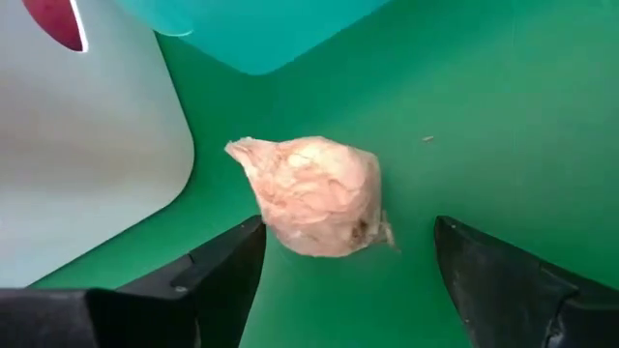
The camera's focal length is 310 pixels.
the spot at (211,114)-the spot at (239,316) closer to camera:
the spot at (239,316)
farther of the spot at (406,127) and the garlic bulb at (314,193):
the spot at (406,127)
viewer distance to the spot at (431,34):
12.4 cm
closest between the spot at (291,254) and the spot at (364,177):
the spot at (364,177)
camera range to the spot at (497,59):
11.5 cm
